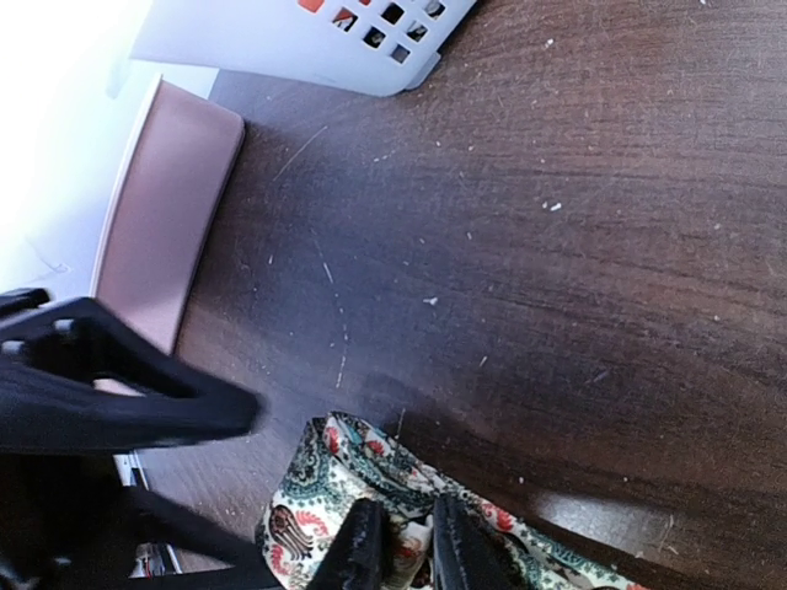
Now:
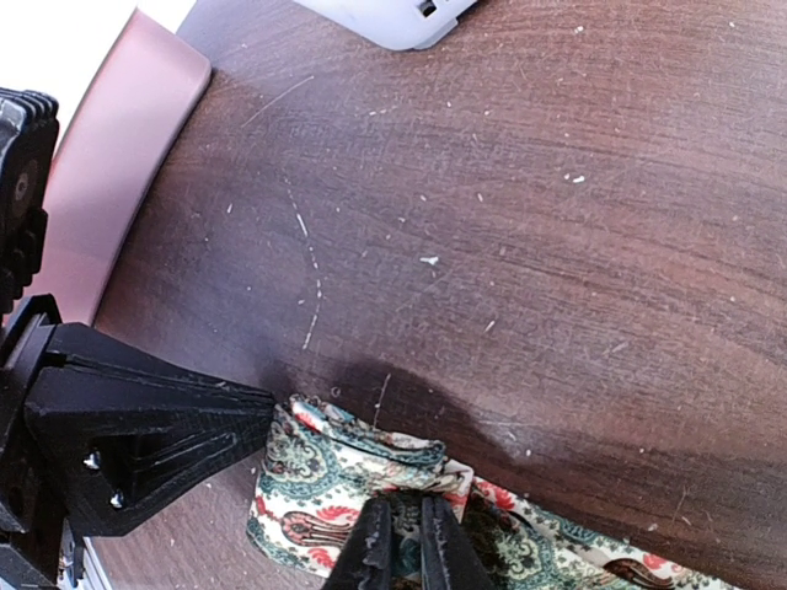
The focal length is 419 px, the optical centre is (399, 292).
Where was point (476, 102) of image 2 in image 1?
[461, 138]
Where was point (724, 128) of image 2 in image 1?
[701, 125]
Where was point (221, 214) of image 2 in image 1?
[265, 265]
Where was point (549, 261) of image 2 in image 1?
[531, 294]
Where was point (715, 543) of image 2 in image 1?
[704, 574]
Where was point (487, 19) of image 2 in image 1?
[466, 47]
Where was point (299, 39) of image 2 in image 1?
[312, 89]
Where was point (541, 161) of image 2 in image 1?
[521, 192]
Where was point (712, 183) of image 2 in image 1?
[690, 191]
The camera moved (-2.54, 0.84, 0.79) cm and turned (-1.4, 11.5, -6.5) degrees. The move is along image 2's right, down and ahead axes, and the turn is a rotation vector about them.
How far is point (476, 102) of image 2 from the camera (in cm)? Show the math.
Same point in image 1: (461, 138)
Lens distortion: too large to triangulate
Depth by eye ≈ 12.6 cm
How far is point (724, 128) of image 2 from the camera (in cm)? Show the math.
Same point in image 1: (701, 125)
Lens distortion: too large to triangulate
Depth by eye ≈ 8.0 cm
